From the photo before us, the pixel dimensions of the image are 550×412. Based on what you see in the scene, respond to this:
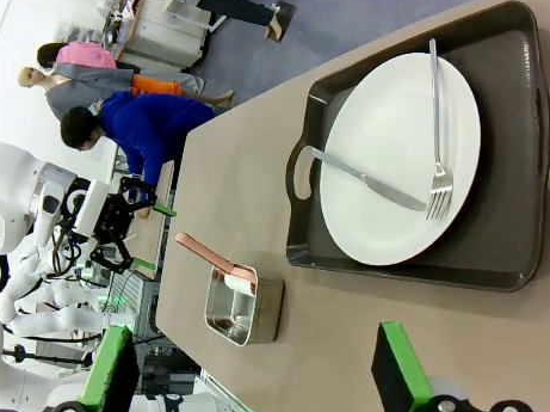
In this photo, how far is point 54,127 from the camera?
434.6 cm

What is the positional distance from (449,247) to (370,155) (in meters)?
0.174

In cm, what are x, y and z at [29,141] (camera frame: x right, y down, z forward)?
(-269.3, -72.9, 419.7)

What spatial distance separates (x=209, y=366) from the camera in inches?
33.56

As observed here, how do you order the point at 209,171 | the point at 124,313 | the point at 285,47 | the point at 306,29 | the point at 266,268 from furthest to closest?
the point at 285,47
the point at 306,29
the point at 124,313
the point at 209,171
the point at 266,268

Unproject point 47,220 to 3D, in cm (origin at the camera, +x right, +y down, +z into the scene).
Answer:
(-31.4, 1.8, 54.1)

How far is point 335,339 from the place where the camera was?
21.60 inches

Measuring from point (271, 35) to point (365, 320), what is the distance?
111.58 inches

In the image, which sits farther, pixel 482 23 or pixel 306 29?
pixel 306 29

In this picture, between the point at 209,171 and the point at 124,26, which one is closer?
the point at 209,171

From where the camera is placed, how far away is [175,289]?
1.113 metres

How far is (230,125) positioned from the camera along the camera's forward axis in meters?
1.005

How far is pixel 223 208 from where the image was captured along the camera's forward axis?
0.946 metres

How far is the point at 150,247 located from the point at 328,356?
1.849 meters

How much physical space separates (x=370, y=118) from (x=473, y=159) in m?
0.190

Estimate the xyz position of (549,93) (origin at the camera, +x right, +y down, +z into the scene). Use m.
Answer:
(0.264, -0.109, 0.349)

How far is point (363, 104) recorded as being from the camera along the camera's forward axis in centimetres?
56.8

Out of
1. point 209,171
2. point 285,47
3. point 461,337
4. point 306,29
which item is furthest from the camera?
point 285,47

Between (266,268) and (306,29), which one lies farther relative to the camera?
(306,29)

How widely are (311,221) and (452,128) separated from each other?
271 millimetres

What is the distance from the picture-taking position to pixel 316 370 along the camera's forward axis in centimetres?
56.5

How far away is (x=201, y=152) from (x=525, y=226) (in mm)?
928

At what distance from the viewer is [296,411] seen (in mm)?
579
